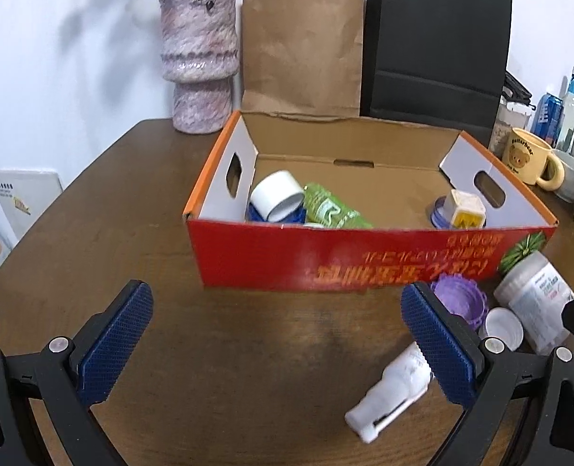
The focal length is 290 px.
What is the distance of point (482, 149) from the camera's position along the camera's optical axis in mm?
314

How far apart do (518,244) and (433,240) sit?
0.10 meters

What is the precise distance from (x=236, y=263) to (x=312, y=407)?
110 mm

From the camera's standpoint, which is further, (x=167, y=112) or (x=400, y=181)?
(x=167, y=112)

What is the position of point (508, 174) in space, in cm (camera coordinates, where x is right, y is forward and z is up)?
(25.8, 26.6, 5.7)

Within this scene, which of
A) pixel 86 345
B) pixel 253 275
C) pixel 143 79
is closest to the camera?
pixel 86 345

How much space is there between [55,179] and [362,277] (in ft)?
2.76

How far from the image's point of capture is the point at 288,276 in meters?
0.21

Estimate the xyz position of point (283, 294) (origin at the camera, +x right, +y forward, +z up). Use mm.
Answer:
(-3, 226, -48)

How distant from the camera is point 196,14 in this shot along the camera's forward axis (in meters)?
0.32

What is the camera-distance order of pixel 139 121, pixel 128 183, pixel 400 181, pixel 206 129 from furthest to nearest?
pixel 139 121
pixel 206 129
pixel 400 181
pixel 128 183

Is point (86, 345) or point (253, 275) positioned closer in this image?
point (86, 345)

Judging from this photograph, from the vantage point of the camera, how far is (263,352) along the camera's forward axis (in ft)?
0.61

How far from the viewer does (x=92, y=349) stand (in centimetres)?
6.3

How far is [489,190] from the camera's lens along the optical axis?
0.969 feet

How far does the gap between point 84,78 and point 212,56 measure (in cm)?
36.2

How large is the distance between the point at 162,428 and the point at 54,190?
0.83 m

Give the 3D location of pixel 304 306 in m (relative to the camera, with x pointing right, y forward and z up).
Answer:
(0.014, 0.218, -0.056)

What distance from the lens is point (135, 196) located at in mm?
313

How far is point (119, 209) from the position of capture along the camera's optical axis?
291 millimetres

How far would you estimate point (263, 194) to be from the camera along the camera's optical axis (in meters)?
0.25

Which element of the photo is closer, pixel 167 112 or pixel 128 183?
pixel 128 183

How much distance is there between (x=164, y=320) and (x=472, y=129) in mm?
536
